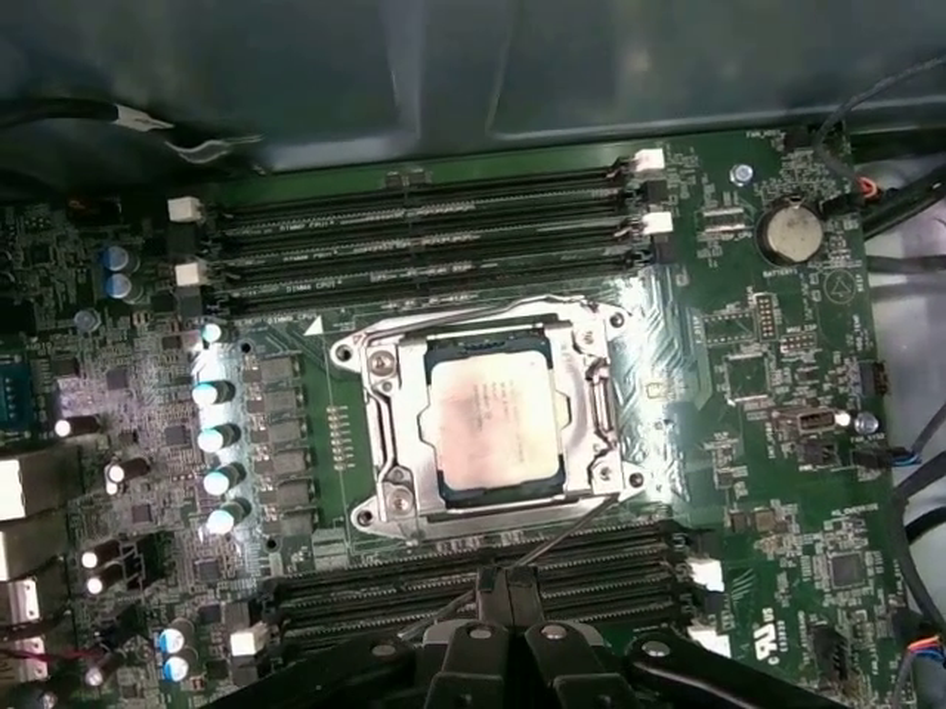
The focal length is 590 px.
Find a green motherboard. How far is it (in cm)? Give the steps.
Position in the image: (416, 361)
Edges: (84, 481), (882, 412)
Span in the image = √((882 − 84)² + (481 − 412)²) = 801 px
True span ≈ 28.2 cm
Distance = focal length × true span / span in the image = 590 × 28.2 / 801 = 20.8 cm
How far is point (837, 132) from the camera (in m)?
0.207
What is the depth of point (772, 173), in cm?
21.2
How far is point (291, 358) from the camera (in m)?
0.194
